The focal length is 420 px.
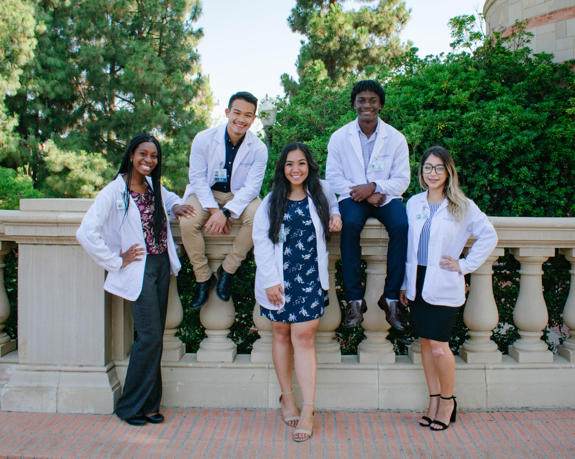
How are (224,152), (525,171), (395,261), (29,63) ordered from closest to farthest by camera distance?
(395,261) < (224,152) < (525,171) < (29,63)

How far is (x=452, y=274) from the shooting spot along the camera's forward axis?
2.77m

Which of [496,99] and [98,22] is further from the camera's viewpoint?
[98,22]

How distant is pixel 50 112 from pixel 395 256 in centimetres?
1769

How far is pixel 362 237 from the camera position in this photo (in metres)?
3.05

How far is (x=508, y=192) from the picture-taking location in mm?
6441

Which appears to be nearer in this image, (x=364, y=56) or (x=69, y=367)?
(x=69, y=367)

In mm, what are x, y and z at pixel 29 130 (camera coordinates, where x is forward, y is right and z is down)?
(16297, -10000, -3841)

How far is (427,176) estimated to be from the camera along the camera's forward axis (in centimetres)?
294

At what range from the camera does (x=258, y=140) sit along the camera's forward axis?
3.61m

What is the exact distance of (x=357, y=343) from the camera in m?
3.93

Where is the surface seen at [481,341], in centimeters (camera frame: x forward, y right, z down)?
(320, 147, 85)

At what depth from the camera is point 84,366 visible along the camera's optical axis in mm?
3131

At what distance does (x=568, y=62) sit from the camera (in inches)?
300

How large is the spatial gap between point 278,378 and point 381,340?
852 mm

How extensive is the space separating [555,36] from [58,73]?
16.2m

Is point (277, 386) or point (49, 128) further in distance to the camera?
point (49, 128)

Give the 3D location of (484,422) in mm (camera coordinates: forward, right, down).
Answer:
(2973, 1392, 1364)

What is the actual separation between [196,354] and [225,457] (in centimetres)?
93

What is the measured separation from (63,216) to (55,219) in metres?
0.06

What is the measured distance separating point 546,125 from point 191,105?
14.7 metres

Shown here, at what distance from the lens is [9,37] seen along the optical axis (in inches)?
578

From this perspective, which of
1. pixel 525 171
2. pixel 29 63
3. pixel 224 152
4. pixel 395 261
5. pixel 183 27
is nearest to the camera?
pixel 395 261
